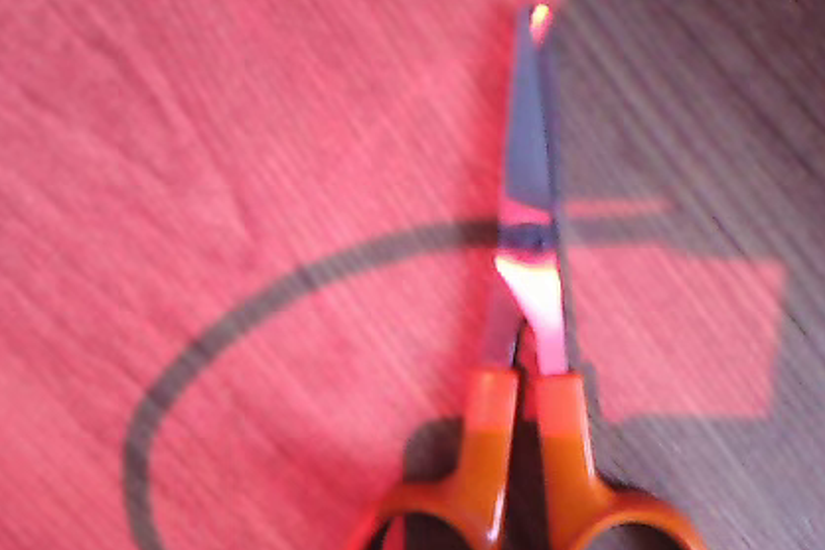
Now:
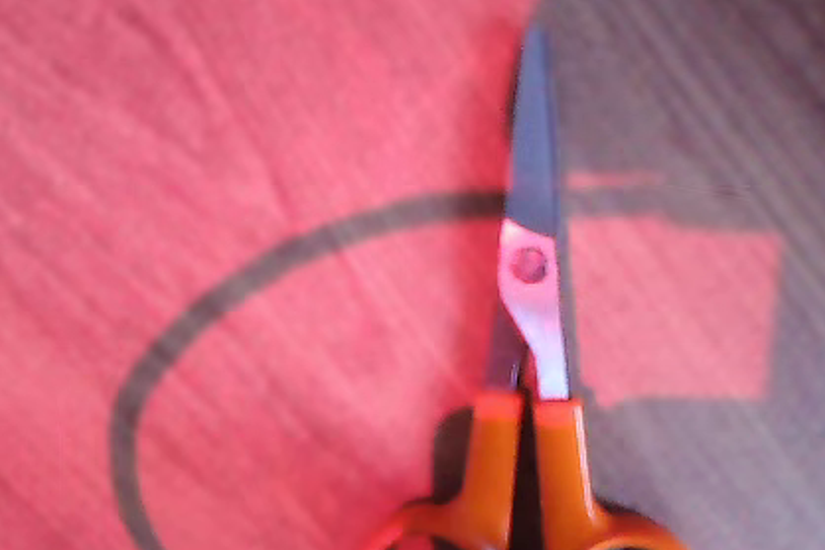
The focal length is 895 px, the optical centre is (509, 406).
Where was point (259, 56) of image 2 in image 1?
[221, 79]
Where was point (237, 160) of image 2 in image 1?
[201, 180]
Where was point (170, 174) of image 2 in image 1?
[136, 194]
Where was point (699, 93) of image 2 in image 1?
[647, 111]
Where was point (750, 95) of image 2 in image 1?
[697, 113]
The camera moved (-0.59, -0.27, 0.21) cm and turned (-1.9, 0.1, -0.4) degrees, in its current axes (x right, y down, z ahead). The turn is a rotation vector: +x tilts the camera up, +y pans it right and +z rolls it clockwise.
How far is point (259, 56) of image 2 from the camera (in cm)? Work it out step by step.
In image 1: (221, 79)
Lens distortion: small
With the camera's turn undone = (221, 79) rotated by (1.9, -0.1, 0.4) degrees = (218, 43)
Parallax in x = 218 - 259 = -41 px
Pixels from centre = 218 - 509 = -291 px
Depth = (focal length * move right - pixels from centre * move ahead) / parallax = (895 * (-0.59) - (-291) * 0.21) / (-41) = (-528.05 - (-61.11)) / (-41) = -466.94 / (-41) = 11.4 cm
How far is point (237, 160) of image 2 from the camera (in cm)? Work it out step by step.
In image 1: (201, 180)
Lens distortion: small
With the camera's turn undone = (201, 180) rotated by (1.9, -0.1, 0.4) degrees = (198, 146)
Parallax in x = 198 - 237 = -39 px
Pixels from centre = 198 - 509 = -311 px
Depth = (focal length * move right - pixels from centre * move ahead) / parallax = (895 * (-0.59) - (-311) * 0.21) / (-39) = (-528.05 - (-65.31)) / (-39) = -462.74 / (-39) = 11.9 cm
